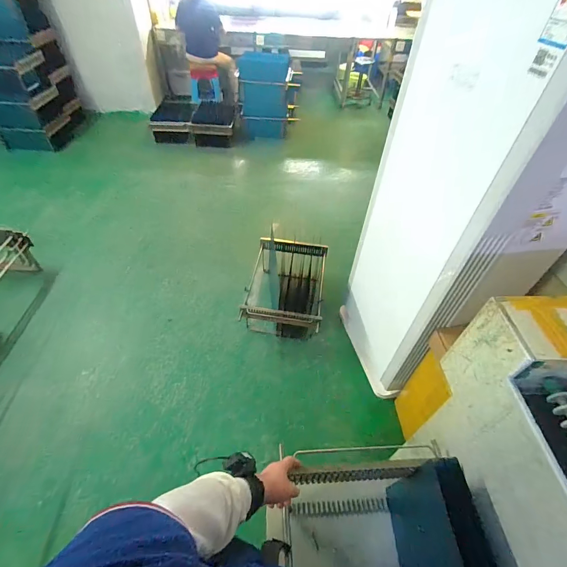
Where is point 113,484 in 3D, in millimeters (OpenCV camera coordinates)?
(-674, 798, 1277)

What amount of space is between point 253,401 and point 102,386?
0.74 m

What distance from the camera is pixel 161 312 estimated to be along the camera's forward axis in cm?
187.3

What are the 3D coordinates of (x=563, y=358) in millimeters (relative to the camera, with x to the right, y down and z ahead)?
(478, 129, 548)

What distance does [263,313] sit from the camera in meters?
1.59

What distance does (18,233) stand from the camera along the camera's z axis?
1.81m

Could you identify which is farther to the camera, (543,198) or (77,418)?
(77,418)

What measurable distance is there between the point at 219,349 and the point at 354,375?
71.7 centimetres

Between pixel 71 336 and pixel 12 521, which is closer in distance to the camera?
pixel 12 521

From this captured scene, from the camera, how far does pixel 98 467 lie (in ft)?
4.33

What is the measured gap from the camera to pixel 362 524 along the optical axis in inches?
32.75

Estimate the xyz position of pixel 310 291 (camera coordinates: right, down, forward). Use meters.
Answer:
(0.146, 0.044, 1.739)

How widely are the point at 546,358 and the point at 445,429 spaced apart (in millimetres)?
331

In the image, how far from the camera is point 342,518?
84.4cm

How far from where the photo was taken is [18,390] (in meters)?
1.53

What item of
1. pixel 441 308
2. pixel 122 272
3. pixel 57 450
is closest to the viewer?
pixel 441 308

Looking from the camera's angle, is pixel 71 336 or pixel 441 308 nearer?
pixel 441 308

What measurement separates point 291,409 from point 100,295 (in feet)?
4.59

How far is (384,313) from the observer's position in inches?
58.79

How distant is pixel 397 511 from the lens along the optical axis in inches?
31.91

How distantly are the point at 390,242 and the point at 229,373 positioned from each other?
1.00 metres

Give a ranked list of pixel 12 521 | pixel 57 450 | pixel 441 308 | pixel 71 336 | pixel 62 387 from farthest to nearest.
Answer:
1. pixel 71 336
2. pixel 62 387
3. pixel 57 450
4. pixel 12 521
5. pixel 441 308

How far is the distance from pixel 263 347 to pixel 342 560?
102.1 centimetres
